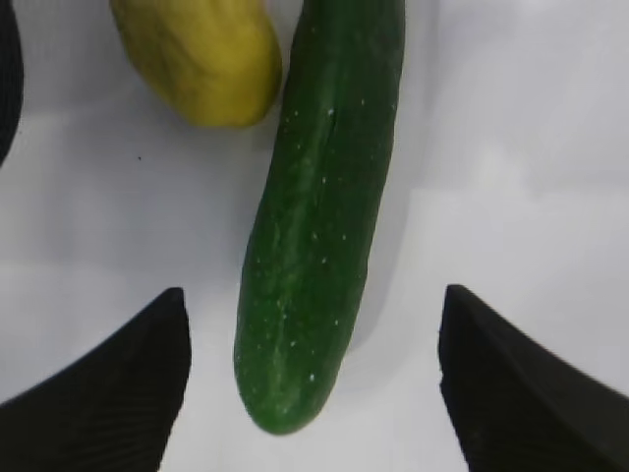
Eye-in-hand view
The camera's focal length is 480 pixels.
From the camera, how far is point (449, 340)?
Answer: 11.1 centimetres
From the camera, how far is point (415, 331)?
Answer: 20.2 centimetres
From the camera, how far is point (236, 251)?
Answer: 20.9 centimetres
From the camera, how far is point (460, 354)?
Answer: 10.5 centimetres
